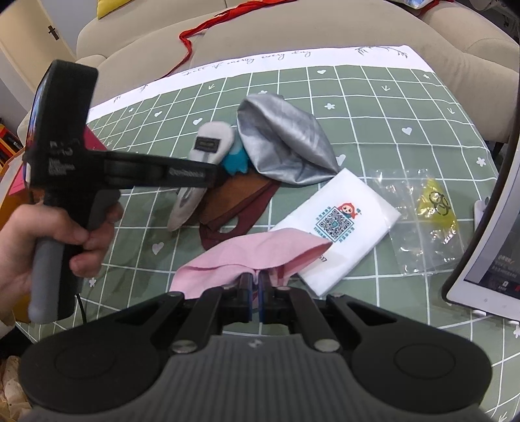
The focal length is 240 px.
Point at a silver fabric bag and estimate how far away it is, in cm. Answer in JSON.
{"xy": [288, 147], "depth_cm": 23.4}
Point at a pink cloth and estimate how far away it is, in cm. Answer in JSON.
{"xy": [284, 251], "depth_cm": 14.1}
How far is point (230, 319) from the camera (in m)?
0.087
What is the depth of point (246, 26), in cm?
51.3
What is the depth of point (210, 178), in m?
0.183
